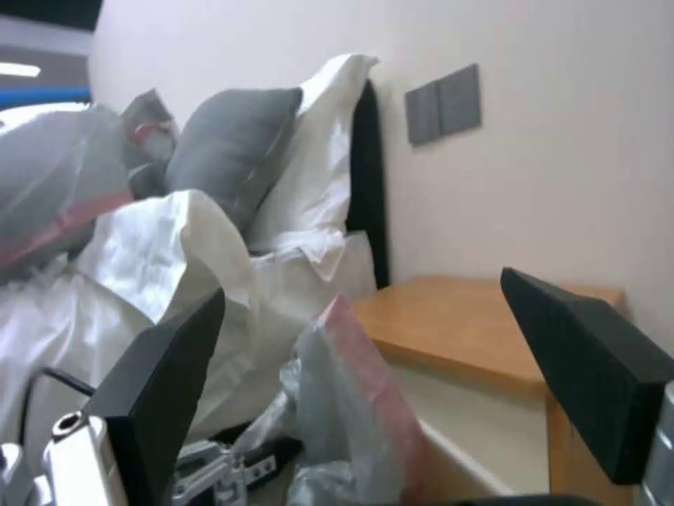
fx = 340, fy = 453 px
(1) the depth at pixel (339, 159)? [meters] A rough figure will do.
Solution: Estimated at 0.79 m.
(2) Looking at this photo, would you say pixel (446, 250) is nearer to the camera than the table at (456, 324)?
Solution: Nope.
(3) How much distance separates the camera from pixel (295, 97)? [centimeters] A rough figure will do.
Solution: 76 cm from the camera.
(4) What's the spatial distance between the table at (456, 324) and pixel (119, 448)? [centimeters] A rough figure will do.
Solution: ~47 cm
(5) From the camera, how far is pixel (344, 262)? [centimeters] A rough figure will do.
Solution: It's about 77 cm away.
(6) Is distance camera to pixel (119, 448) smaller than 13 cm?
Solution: Yep.
